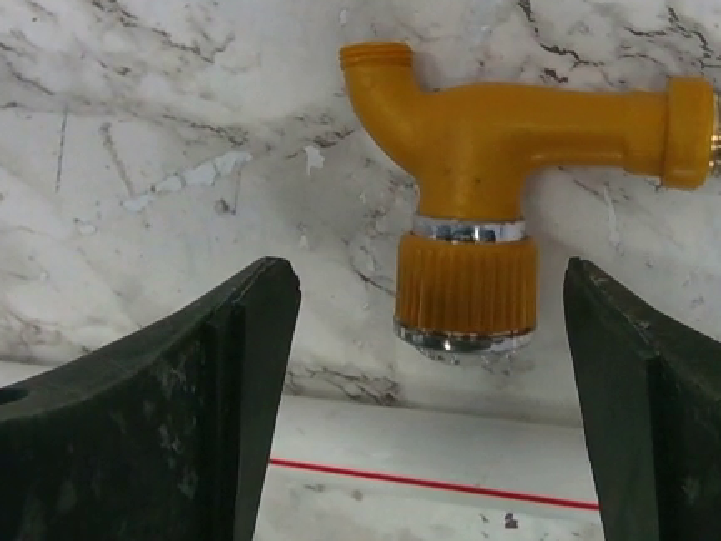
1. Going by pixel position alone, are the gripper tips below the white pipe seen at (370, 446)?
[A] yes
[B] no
B
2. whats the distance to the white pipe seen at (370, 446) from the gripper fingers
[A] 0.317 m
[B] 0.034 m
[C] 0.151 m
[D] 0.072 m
D
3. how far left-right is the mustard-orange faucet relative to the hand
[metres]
right: 0.012 m
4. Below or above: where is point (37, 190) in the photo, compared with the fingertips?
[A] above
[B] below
A
